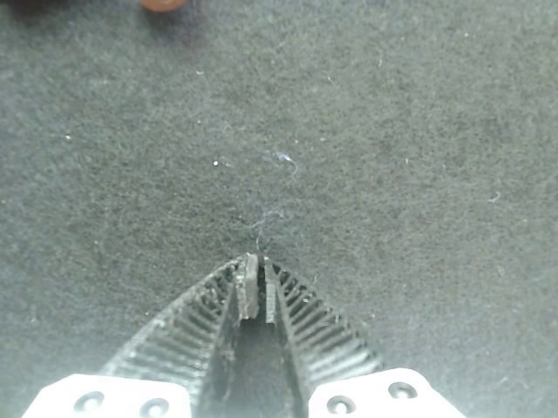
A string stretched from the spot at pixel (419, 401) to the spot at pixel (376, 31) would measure 11.9 cm.
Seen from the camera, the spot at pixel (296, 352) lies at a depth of 8.9 cm.
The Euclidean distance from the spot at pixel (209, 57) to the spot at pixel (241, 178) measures 4.3 cm.
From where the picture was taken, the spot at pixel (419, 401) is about 7.5 cm away.
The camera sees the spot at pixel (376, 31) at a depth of 14.0 cm.
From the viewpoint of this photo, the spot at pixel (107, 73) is 13.5 cm away.
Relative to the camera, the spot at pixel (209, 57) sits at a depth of 13.7 cm.
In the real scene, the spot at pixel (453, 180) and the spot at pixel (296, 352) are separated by 8.9 cm, point to point.
